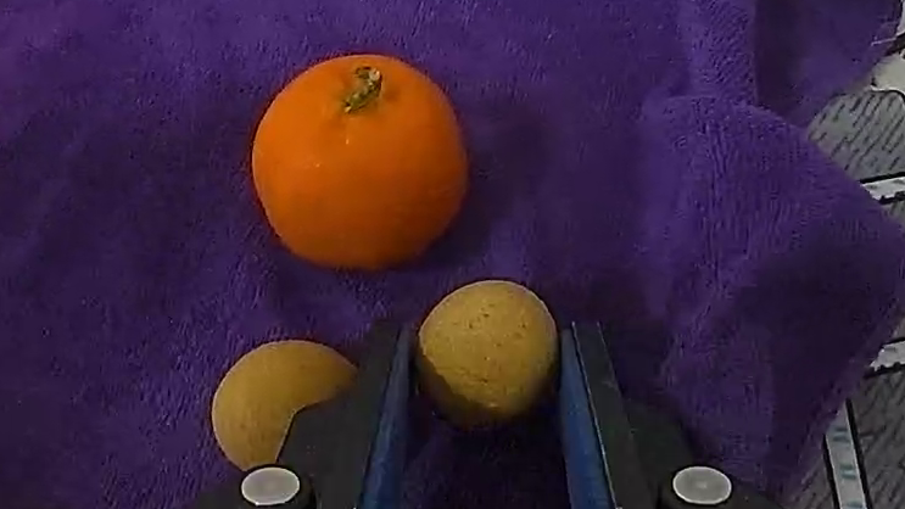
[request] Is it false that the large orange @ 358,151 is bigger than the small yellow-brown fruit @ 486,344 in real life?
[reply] No
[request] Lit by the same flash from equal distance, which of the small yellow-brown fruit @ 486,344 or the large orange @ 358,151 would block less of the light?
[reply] The small yellow-brown fruit
